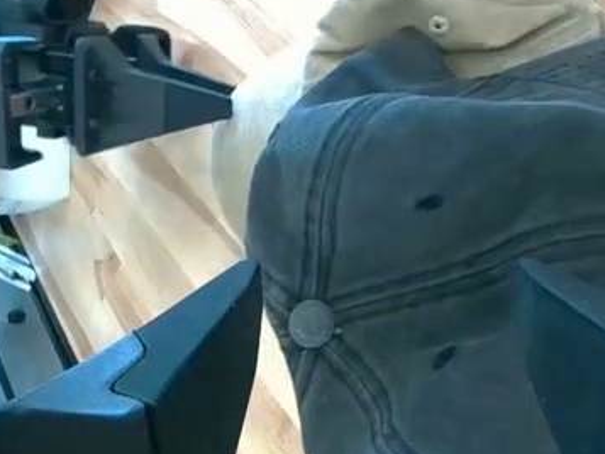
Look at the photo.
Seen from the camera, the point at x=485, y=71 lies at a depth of 22.5cm.
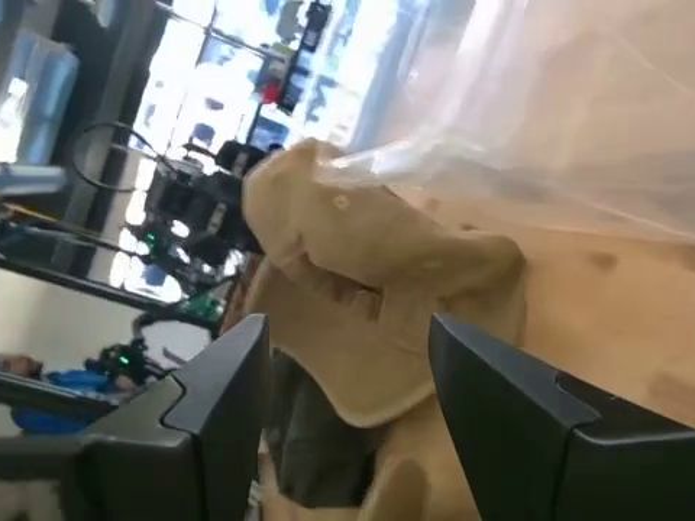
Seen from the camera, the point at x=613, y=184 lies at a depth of 26.8cm.
